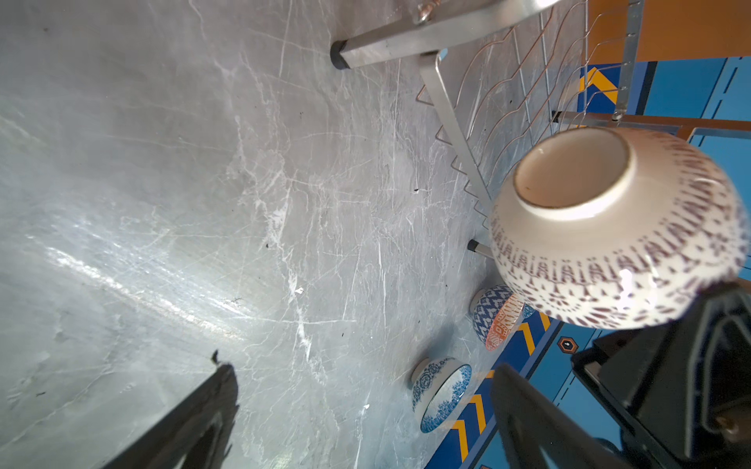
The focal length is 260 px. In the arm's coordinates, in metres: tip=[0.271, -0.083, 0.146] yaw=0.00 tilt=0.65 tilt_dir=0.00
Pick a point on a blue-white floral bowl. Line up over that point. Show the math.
Blue-white floral bowl: at (442, 376)
Where the gripper would land: (249, 233)
Error right in the picture ≈ 0.208 m
Error up in the picture ≈ -0.265 m
Picture right, in the arm's axes = (cos(yaw), sin(yaw)) = (cos(0.00), sin(0.00)) = (1.000, 0.000)
Picture up, in the arm's axes = (-sin(yaw), cos(yaw)) = (0.000, 1.000)
Move = error right × picture right + error up × picture up = 0.208 × (1.000, 0.000) + (-0.265) × (0.000, 1.000) = (0.208, -0.265) m
Goal = tip + move = (0.271, -0.083) + (0.208, -0.265) = (0.479, -0.348) m
Length of the move = √(0.208² + (-0.265)²) = 0.337 m
Lined up already (within 0.02 m)? 0.337 ≥ 0.02, so no
